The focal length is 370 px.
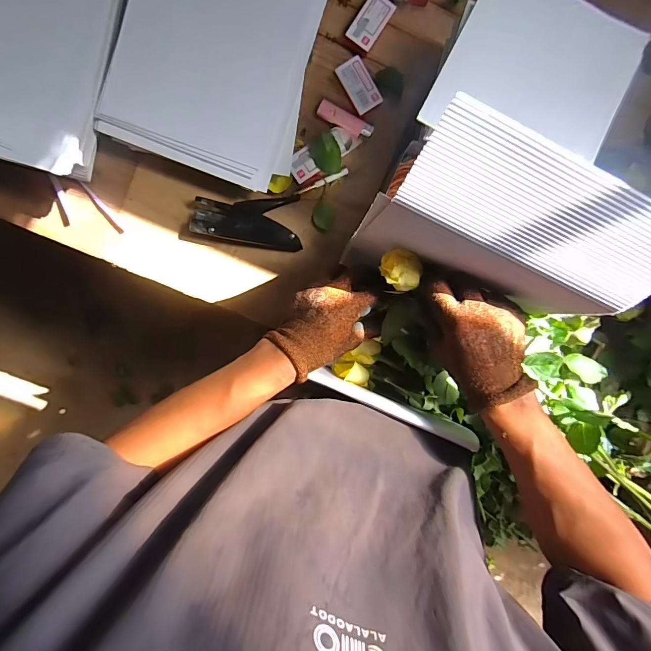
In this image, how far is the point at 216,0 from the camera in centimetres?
47.2

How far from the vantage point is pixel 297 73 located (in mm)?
476

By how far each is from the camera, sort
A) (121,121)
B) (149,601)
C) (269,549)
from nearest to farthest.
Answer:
1. (149,601)
2. (269,549)
3. (121,121)

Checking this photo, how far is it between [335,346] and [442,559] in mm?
194

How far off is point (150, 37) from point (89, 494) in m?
0.536

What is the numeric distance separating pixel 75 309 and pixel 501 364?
1.513m

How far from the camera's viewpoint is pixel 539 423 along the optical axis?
1.102ft

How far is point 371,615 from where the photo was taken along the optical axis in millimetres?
213

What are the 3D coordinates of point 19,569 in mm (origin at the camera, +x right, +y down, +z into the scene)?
(-169, 134, 206)

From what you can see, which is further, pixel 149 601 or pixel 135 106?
pixel 135 106

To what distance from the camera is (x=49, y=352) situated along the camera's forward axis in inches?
55.30

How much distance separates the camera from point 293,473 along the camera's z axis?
0.296m

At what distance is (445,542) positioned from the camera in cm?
26.7

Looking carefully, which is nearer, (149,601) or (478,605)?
(149,601)

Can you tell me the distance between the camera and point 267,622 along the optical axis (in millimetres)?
188

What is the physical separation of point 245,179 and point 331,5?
0.271m

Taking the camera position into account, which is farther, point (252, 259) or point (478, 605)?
point (252, 259)

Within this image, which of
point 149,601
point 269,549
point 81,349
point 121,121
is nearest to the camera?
point 149,601

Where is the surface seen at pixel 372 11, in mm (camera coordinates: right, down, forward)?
(63, -419, 482)

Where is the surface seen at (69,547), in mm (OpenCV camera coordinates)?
(-155, 133, 225)

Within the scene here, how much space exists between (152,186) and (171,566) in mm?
480

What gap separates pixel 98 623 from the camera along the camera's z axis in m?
0.185

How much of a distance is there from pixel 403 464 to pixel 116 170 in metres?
0.528
